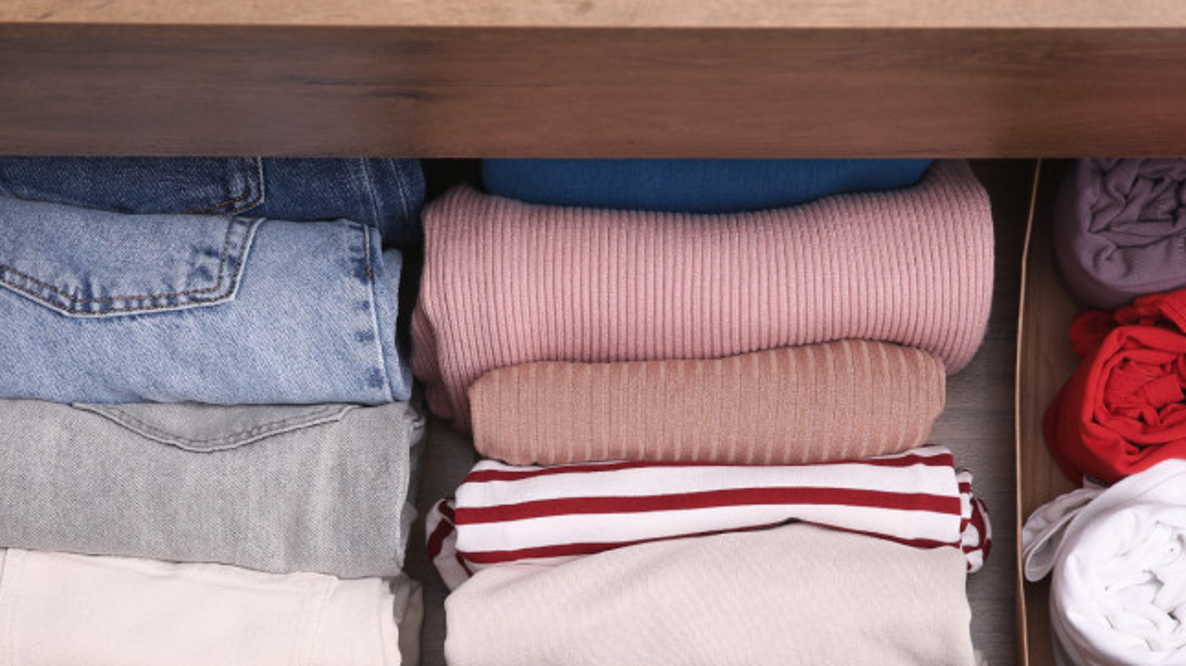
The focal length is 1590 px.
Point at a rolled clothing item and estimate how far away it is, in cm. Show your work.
Position in the image: (698, 283)
Endpoints: (417, 305), (994, 259)
Size in pixels = √((994 − 417)² + (305 − 259)²) = 579 px
True size ≈ 27.0 cm
Depth = focal length × true size / size in pixels = 1590 × 27.0 / 579 = 74.1 cm
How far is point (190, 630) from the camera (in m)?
0.747
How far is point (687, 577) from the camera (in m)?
0.741
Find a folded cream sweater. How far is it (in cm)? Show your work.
Position in the image: (718, 619)
Endpoints: (450, 632), (968, 615)
Size in pixels = √((968 − 450)² + (632 − 615)²) = 518 px
True size ≈ 24.1 cm
Depth = focal length × true size / size in pixels = 1590 × 24.1 / 518 = 74.0 cm
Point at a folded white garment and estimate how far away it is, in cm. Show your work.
Position in the image: (700, 509)
Endpoints: (432, 516), (979, 499)
Size in pixels = √((979 − 432)² + (516 − 499)²) = 547 px
True size ≈ 26.1 cm
Depth = focal length × true size / size in pixels = 1590 × 26.1 / 547 = 75.9 cm
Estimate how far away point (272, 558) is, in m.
0.753
